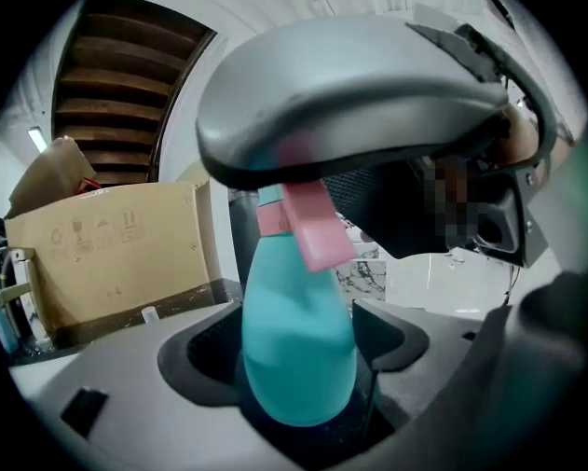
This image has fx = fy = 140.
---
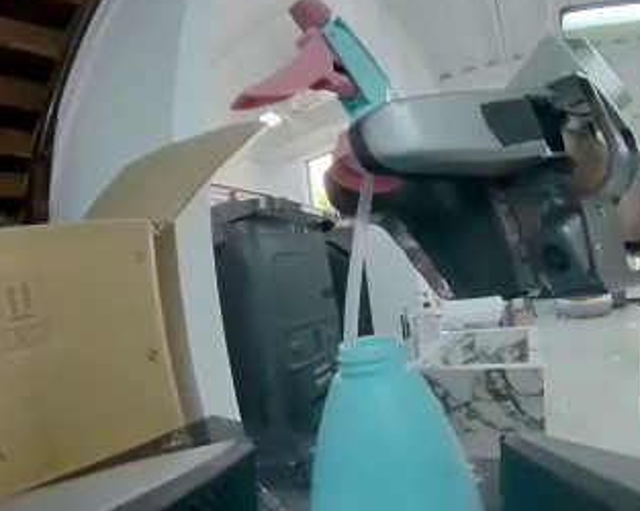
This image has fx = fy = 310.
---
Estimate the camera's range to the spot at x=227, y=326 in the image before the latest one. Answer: 2.6 inches.
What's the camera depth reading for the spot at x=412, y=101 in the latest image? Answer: 4.1 inches.
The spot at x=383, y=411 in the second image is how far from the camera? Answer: 3.6 inches.
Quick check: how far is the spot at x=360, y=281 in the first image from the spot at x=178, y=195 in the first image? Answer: 28.8 inches.
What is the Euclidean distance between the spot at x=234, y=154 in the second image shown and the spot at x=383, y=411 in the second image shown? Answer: 18.0 inches.
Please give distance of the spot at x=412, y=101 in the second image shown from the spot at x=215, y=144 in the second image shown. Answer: 19.9 inches.
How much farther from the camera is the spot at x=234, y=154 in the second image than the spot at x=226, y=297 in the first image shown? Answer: 7.7 inches.
